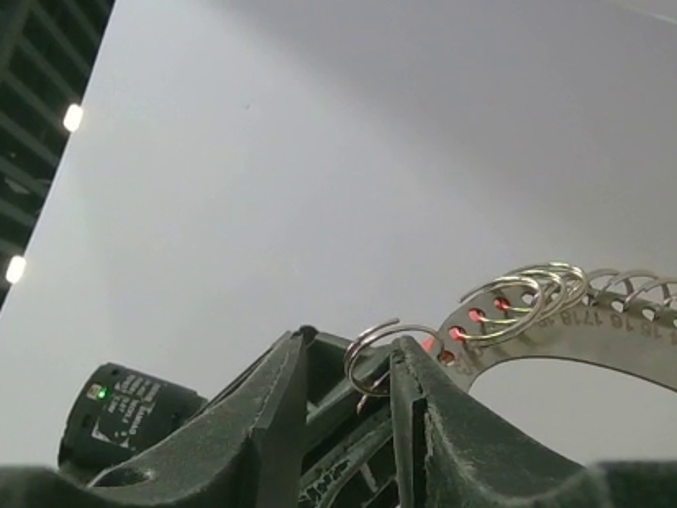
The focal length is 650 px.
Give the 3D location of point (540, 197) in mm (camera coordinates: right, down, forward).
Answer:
(262, -73, 837)

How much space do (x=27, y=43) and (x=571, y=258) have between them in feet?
7.59

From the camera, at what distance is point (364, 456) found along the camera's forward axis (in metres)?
0.17

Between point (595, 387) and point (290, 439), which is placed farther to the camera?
point (595, 387)

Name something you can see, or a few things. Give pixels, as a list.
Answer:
- small split ring (377, 348)

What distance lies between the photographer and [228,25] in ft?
2.89

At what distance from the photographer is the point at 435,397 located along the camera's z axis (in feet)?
0.34

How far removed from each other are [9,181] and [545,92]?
7.627 feet

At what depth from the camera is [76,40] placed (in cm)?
273.1

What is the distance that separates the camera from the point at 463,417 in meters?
0.10

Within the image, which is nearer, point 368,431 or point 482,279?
point 368,431

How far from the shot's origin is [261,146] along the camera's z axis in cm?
85.3

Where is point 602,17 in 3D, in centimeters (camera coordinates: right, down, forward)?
(36.0, -32.2, 88.2)

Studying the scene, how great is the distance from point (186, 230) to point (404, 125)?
1.034 feet

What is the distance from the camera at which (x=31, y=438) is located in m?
0.78

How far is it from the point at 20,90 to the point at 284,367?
8.886 feet

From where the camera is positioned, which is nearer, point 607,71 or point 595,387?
point 595,387

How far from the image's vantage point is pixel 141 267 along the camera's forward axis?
0.82m
